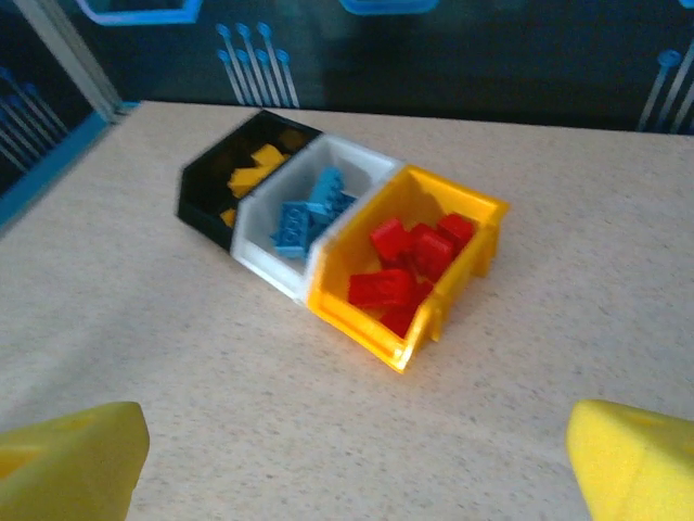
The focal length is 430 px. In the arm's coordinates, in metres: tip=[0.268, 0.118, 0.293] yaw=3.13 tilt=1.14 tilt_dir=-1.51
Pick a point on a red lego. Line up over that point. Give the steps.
Red lego: pixel (384, 288)
Spot straight below the gripper: below the image
Gap right in the image ≈ -0.008 m
Gap up in the image ≈ 0.206 m
Image right, in the arm's axes = (cos(yaw), sin(yaw)) = (cos(3.13), sin(3.13)) = (-1.000, 0.012)
Image up, in the arm's axes = (-sin(yaw), cos(yaw)) = (-0.012, -1.000)
Move = gap right · image right + gap up · image up = -0.008 · (-1.000, 0.012) + 0.206 · (-0.012, -1.000) = (0.006, -0.206) m
Goal = tip + move = (0.268, 0.118) + (0.006, -0.206) = (0.274, -0.088) m
Length of the move = √(0.006² + (-0.206)²) = 0.206 m
Already lined up (within 0.02 m)? 0.206 ≥ 0.02, so no
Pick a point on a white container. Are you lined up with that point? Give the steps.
White container: pixel (367, 168)
Spot straight below the gripper: below the image
Gap right in the image ≈ -0.018 m
Gap up in the image ≈ 0.364 m
Image right, in the arm's axes = (cos(yaw), sin(yaw)) = (cos(3.13), sin(3.13)) = (-1.000, 0.012)
Image up, in the arm's axes = (-sin(yaw), cos(yaw)) = (-0.012, -1.000)
Move = gap right · image right + gap up · image up = -0.018 · (-1.000, 0.012) + 0.364 · (-0.012, -1.000) = (0.014, -0.364) m
Goal = tip + move = (0.268, 0.118) + (0.014, -0.364) = (0.282, -0.246) m
Length of the move = √(0.014² + (-0.364)²) = 0.364 m
Lined up (within 0.02 m)? 0.364 ≥ 0.02, so no
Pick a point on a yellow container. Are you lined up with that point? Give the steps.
Yellow container: pixel (418, 195)
Spot straight below the gripper: below the image
Gap right in the image ≈ 0.034 m
Gap up in the image ≈ 0.314 m
Image right, in the arm's axes = (cos(yaw), sin(yaw)) = (cos(3.13), sin(3.13)) = (-1.000, 0.012)
Image up, in the arm's axes = (-sin(yaw), cos(yaw)) = (-0.012, -1.000)
Move = gap right · image right + gap up · image up = 0.034 · (-1.000, 0.012) + 0.314 · (-0.012, -1.000) = (-0.038, -0.314) m
Goal = tip + move = (0.268, 0.118) + (-0.038, -0.314) = (0.230, -0.196) m
Length of the move = √((-0.038)² + (-0.314)²) = 0.316 m
Lined up (within 0.02 m)? 0.316 ≥ 0.02, so no
